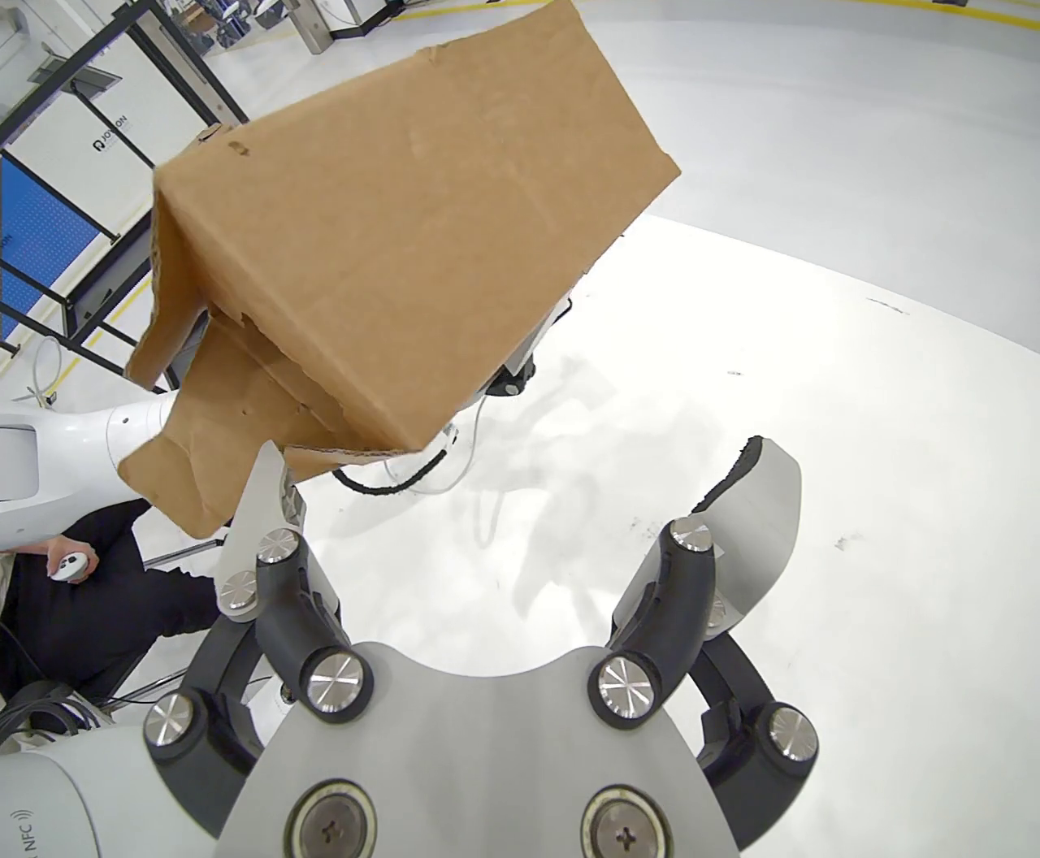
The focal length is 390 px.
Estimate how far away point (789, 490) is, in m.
0.08
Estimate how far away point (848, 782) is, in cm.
21.1
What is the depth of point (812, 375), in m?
0.32
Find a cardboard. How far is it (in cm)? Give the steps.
Pixel: (370, 242)
Opposite edges: (309, 98), (441, 427)
Span in the image = √((441 - 309)² + (427 - 98)²) = 354 px
True span ≈ 8.0 cm
Distance from the camera = focal length · true span / span in the image = 390 · 8.0 / 354 = 8.8 cm
